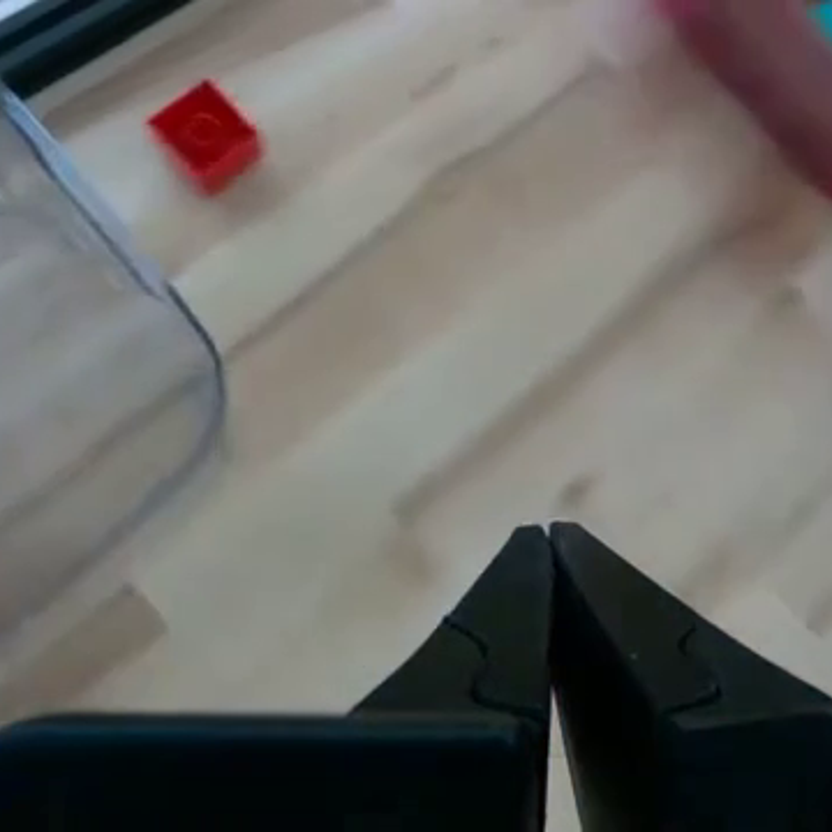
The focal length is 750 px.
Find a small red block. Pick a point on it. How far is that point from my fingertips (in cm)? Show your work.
Where the fingertips would meet: pixel (549, 554), depth ~ 11.0 cm
Small red block: pixel (204, 130), depth ~ 30.2 cm
Ahead = object depth - fingertip depth = 30.2 - 11.0 = 19.2 cm
Right of the fingertips ~ -12.2 cm
Down from the fingertips ~ -13.8 cm
Total distance = sqrt(ahead**2 + right**2 + down**2) = sqrt(19.2**2 + (-12.2)**2 + (-13.8)**2) = 26.6 cm
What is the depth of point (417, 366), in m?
0.327
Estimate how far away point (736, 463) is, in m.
0.351
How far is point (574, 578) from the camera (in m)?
0.086
